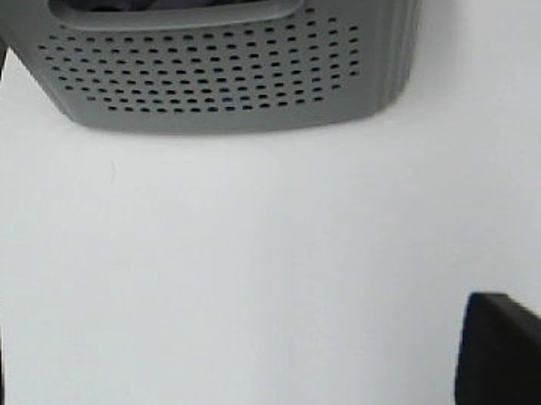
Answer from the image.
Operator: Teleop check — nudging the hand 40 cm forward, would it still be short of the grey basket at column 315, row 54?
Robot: No.
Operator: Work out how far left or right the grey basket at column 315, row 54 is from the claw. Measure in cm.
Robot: 5.0 cm right, roughly.
